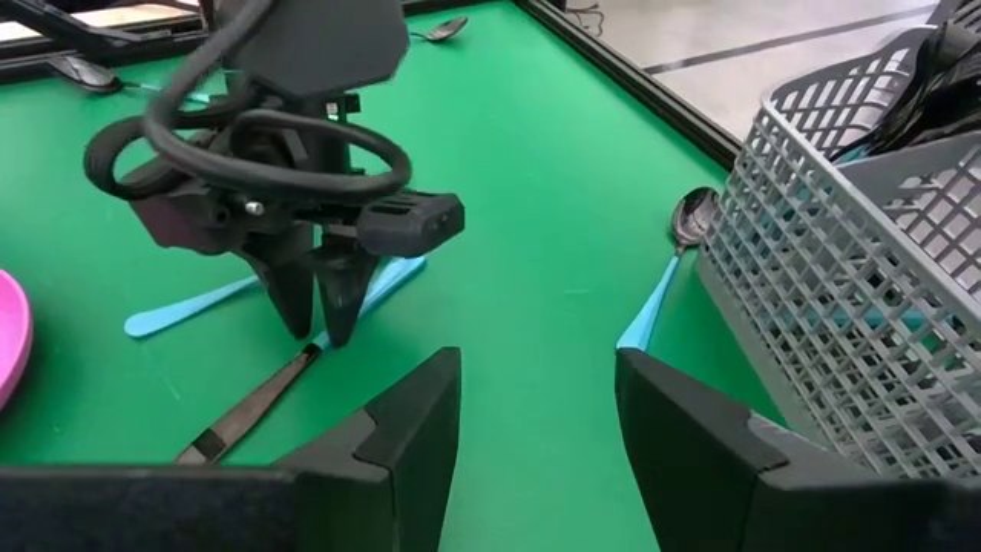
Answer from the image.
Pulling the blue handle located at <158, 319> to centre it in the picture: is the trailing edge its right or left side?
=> left
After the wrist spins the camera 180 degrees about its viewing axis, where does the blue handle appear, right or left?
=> right
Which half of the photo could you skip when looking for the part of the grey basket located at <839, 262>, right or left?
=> left
